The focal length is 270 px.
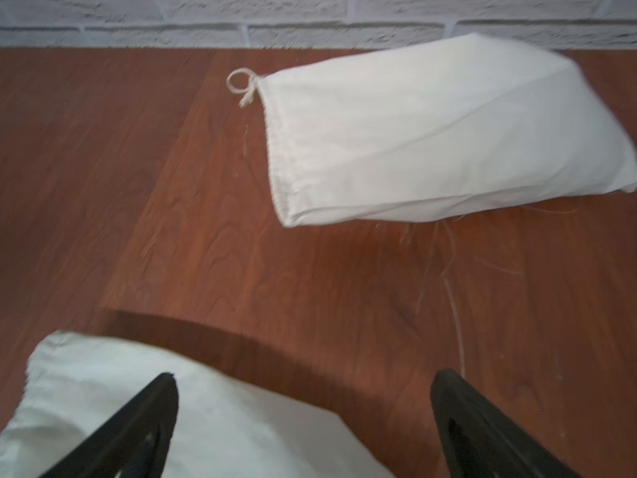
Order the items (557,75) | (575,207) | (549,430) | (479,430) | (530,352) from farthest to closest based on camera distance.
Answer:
(575,207) → (557,75) → (530,352) → (549,430) → (479,430)

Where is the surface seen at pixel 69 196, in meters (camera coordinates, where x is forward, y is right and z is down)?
(0.324, -0.313, -0.050)

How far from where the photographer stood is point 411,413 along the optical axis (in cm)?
21.0

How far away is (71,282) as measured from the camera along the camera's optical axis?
27.4 centimetres

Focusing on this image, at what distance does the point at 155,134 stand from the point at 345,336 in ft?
1.147

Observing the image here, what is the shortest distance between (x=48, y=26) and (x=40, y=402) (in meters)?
0.588

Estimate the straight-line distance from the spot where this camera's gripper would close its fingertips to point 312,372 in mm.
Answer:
141

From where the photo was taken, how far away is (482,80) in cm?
24.0

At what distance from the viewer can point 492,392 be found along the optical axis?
0.697 ft

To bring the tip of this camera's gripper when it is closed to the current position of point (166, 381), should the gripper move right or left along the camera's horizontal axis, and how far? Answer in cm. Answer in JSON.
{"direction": "left", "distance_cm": 4.8}

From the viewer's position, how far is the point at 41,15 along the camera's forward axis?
43.3 centimetres

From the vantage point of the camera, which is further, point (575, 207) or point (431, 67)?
point (575, 207)

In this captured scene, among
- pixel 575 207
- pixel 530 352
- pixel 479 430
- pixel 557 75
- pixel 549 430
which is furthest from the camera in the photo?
pixel 575 207

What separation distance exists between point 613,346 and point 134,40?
0.716m

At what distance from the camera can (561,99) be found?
0.238m

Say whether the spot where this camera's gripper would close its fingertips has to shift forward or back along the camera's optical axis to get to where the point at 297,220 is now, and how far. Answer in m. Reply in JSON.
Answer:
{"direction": "forward", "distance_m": 0.116}

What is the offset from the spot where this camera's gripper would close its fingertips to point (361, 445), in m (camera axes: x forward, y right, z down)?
(0.101, 0.034, 0.089)

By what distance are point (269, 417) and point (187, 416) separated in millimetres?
59

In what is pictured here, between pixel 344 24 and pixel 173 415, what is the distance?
0.470 meters

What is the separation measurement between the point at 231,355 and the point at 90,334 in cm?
14.4

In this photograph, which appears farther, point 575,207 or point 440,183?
point 575,207

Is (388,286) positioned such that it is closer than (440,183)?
No

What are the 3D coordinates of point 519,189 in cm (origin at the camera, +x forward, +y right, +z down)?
(22.6, 16.5, -3.9)

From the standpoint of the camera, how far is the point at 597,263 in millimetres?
248

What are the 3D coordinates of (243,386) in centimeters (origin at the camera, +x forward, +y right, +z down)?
(19.4, -5.5, 10.0)

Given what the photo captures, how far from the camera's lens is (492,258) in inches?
10.07

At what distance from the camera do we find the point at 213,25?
0.413m
